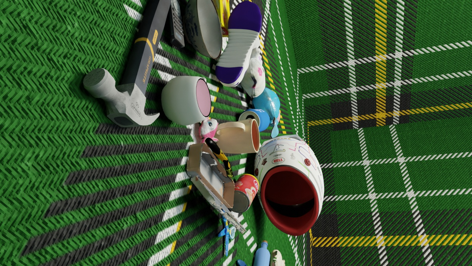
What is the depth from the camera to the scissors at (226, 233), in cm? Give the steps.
Edge pixels: (222, 215), (226, 256)
True size across the view: about 10.2 cm
Apparent size = sqrt((226 - 222)^2 + (256 - 215)^2) = 41 px
Focal length: about 340 px
Depth = focal length * true size / apparent size = 340 * 10.2 / 41 = 84.6 cm
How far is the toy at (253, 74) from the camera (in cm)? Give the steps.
Edge pixels: (259, 46), (243, 89)
True size across the view: about 15.7 cm
Apparent size = sqrt((259 - 243)^2 + (89 - 46)^2) = 46 px
Depth = focal length * true size / apparent size = 340 * 15.7 / 46 = 116.0 cm
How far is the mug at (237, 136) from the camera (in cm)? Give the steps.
Edge pixels: (214, 136), (259, 136)
True size across the view: about 11.1 cm
Apparent size = 259 - 214 = 45 px
Depth = focal length * true size / apparent size = 340 * 11.1 / 45 = 83.9 cm
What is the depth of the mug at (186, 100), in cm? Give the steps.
Edge pixels: (161, 100), (211, 100)
True size across the view: about 9.3 cm
Apparent size = 211 - 161 = 50 px
Depth = focal length * true size / apparent size = 340 * 9.3 / 50 = 63.2 cm
